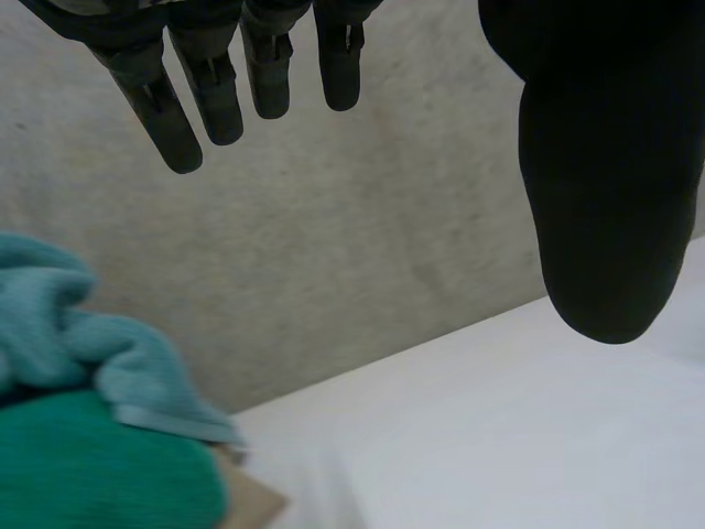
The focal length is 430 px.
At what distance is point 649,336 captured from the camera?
47.7cm

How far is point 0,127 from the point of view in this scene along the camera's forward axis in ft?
1.817

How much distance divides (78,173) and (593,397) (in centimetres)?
66.6

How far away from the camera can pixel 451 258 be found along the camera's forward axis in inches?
27.45

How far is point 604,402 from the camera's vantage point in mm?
387

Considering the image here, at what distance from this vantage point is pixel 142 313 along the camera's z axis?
60.7cm

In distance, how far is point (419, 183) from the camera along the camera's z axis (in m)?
0.676

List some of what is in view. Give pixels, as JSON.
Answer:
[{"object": "teal towel", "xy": [83, 353]}]

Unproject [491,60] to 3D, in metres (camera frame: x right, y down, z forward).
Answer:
(0.220, -0.332, 0.684)

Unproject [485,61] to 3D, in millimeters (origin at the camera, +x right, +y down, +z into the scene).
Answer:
(209, -329, 682)

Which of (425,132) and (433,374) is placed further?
(425,132)

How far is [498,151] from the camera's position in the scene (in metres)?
0.699

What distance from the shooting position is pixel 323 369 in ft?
2.191

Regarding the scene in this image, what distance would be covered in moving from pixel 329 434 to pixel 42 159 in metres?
0.515

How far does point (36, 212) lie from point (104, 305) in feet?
0.491

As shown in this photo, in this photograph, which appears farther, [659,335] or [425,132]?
[425,132]

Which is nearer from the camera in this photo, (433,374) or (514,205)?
(433,374)

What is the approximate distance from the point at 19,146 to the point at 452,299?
2.129 ft
